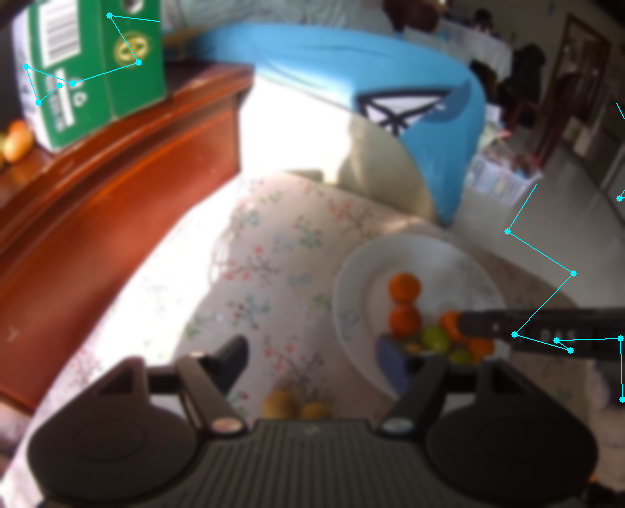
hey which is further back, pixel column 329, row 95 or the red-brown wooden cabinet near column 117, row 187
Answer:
pixel column 329, row 95
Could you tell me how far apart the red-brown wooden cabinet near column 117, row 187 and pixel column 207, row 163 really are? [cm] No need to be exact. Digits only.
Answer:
14
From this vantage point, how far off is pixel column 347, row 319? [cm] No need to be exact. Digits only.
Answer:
26
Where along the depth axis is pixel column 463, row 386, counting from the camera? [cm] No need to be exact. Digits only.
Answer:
8
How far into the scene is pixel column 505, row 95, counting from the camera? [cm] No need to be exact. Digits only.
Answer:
151
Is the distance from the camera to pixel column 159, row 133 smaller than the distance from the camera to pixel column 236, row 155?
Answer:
Yes
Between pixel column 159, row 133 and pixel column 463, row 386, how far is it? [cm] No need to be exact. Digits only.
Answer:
31
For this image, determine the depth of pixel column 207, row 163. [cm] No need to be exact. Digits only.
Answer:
34
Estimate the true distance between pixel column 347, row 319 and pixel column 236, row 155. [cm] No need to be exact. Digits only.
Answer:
29
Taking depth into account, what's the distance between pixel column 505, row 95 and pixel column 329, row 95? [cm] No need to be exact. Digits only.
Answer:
214
